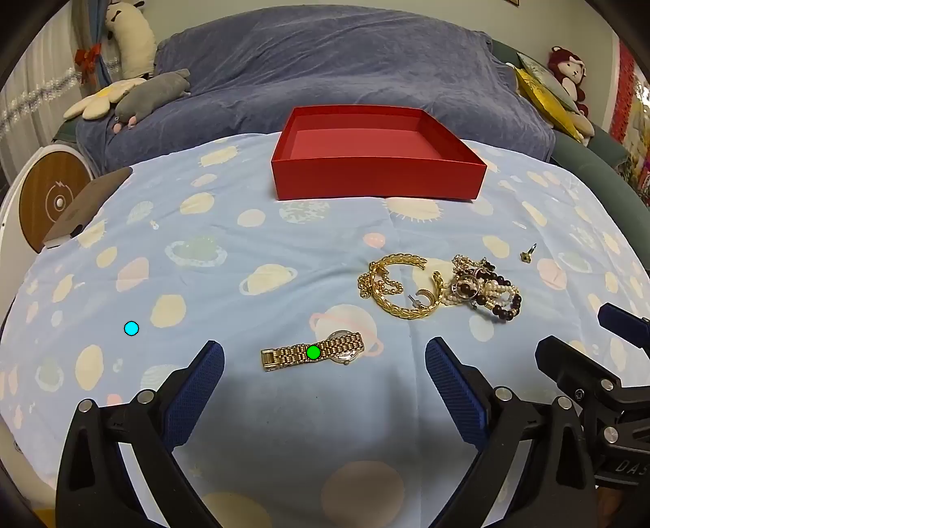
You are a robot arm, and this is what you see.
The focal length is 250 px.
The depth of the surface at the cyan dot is 16.3 cm.
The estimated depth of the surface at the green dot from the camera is 15.6 cm.
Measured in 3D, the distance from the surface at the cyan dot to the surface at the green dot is 15.8 cm.
